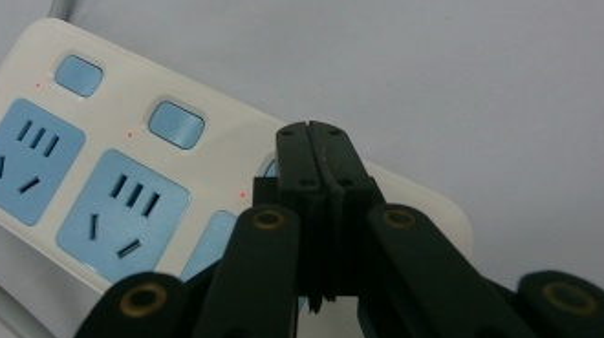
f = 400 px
- Rotate the picture 90 degrees anticlockwise: which edge, top or bottom, is the blue button at x=77, y=75 now closer to?
a. bottom b. top
- a. bottom
- Suppose a sheet of paper hides the photo's left half. Would most of the white power strip be hidden?
a. no b. yes
- b. yes
- A person stands in front of the camera, facing it. Which of their hands, left or right, is farther from the blue button at x=77, y=75?
a. left b. right
- a. left
- Suppose the image is rotated 180 degrees. Which of the blue button at x=77, y=75 or the white power strip would end up nearer the top edge?
a. the blue button b. the white power strip
- b. the white power strip
